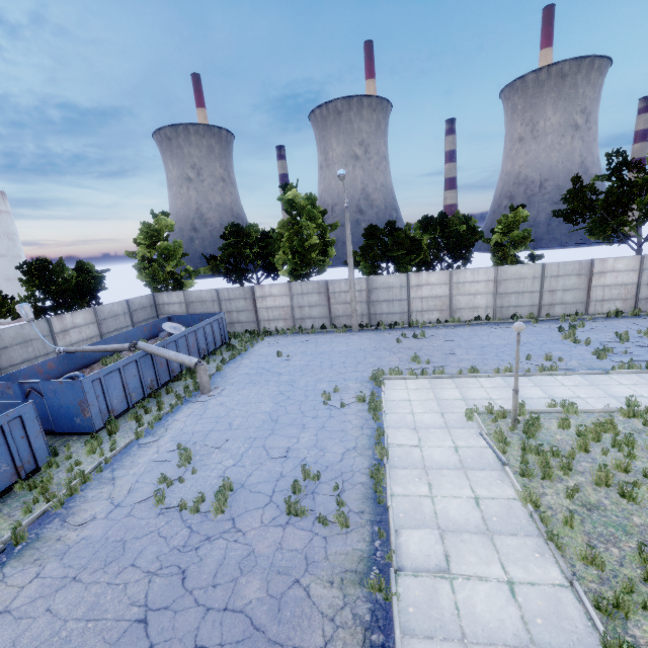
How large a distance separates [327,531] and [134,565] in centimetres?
413

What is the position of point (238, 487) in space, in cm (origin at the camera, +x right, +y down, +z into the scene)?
(-233, 446, 883)

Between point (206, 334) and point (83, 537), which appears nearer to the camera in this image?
point (83, 537)

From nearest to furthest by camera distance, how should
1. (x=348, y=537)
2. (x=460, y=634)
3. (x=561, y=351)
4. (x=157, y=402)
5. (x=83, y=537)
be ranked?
1. (x=460, y=634)
2. (x=348, y=537)
3. (x=83, y=537)
4. (x=157, y=402)
5. (x=561, y=351)

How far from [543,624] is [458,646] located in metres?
1.45

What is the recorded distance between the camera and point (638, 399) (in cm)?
1124

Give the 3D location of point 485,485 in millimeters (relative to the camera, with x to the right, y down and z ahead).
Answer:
(4030, 4030, 8086)

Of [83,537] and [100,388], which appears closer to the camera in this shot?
[83,537]

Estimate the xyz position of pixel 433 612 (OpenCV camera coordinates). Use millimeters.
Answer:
(1856, 4866, 5473)

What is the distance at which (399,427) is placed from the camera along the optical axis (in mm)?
10820

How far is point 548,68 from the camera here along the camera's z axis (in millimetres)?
79250

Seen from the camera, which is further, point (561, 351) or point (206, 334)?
point (206, 334)

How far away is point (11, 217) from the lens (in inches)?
1750

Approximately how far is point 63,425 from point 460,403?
1497cm

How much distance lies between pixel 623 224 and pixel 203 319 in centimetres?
3093

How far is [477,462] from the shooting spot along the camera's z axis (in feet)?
29.3

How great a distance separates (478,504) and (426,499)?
3.77ft

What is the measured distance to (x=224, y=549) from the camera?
23.0 ft

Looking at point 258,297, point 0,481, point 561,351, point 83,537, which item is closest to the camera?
point 83,537

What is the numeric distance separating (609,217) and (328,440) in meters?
29.8

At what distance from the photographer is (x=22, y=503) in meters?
9.00

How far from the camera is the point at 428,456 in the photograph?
9.37 metres

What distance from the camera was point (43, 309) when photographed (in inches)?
861
